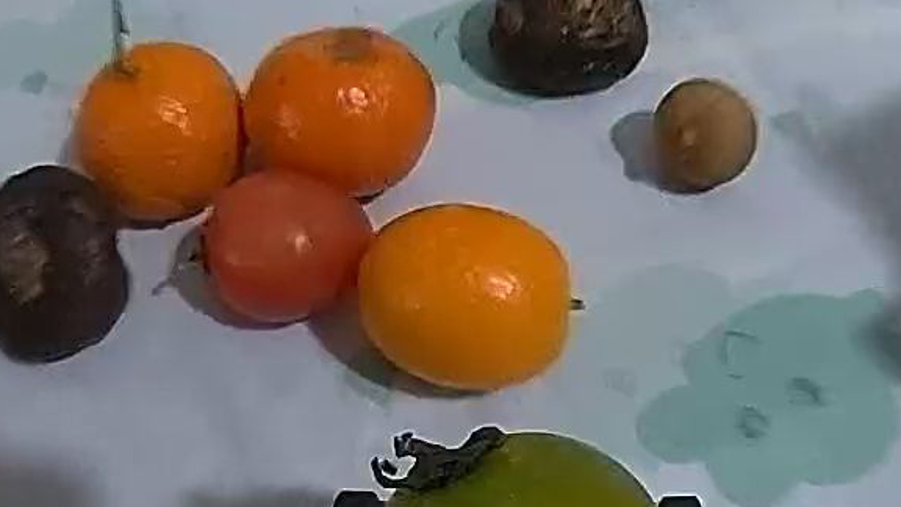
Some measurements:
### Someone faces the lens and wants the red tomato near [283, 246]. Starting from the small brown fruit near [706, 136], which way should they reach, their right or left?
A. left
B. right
B

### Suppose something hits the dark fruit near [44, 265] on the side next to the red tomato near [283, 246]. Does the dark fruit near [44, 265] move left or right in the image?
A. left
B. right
A

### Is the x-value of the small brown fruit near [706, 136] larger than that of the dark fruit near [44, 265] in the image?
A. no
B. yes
B

